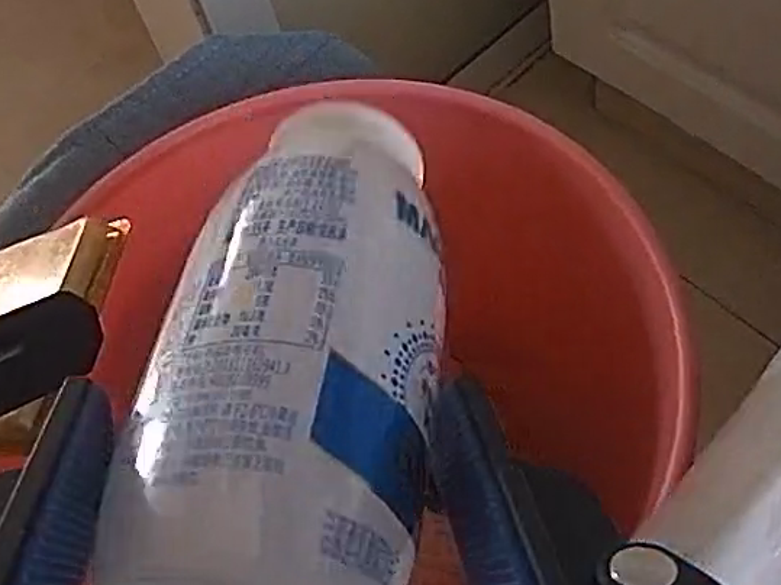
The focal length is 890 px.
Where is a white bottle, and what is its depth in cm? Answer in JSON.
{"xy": [293, 406], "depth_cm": 10.5}
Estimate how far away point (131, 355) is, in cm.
32.8
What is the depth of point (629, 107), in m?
0.833
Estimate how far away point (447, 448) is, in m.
0.109
